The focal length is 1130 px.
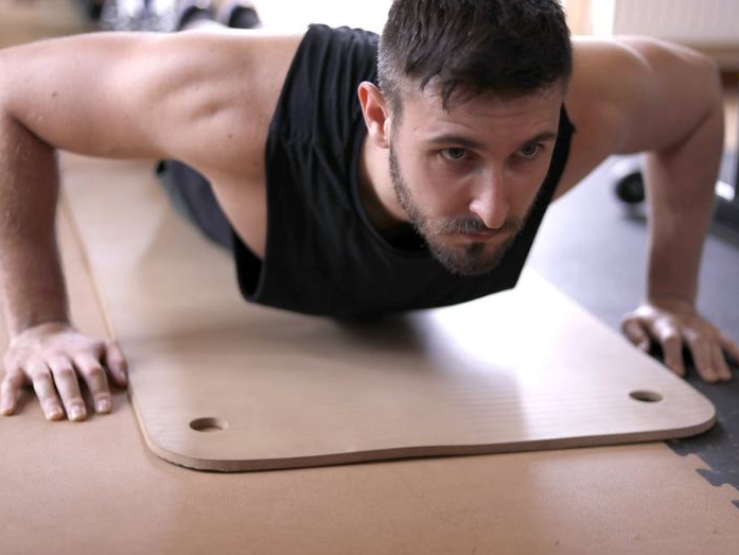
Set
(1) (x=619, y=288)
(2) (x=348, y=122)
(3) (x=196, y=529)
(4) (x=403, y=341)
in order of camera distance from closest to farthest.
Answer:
(3) (x=196, y=529) → (2) (x=348, y=122) → (4) (x=403, y=341) → (1) (x=619, y=288)

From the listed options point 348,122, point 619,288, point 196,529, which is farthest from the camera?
point 619,288

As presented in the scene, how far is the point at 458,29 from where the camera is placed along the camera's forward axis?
123 centimetres

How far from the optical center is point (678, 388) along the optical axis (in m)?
1.64

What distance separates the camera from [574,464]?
1448 mm

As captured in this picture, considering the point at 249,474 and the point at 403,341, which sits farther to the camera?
the point at 403,341

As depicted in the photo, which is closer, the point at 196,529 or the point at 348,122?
the point at 196,529

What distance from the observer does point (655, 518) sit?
4.32 feet

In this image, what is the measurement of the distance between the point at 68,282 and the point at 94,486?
2.51 ft

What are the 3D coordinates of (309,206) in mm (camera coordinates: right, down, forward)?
(-85, -100, 1590)

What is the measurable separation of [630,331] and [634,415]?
325 millimetres

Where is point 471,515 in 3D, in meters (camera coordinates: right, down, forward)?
(0.12, 0.28, 1.32)

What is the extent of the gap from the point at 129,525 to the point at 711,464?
739 mm

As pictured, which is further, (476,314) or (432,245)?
(476,314)

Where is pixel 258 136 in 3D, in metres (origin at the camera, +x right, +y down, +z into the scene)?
(-0.15, -0.19, 1.53)

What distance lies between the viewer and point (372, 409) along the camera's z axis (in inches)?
61.2

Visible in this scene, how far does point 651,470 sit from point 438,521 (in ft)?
1.03

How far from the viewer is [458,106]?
124cm

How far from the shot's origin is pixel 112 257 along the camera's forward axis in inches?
83.9

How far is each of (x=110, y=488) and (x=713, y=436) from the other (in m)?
0.80

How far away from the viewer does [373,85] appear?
1407 millimetres

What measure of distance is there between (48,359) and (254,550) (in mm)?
504

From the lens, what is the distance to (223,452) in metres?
1.42
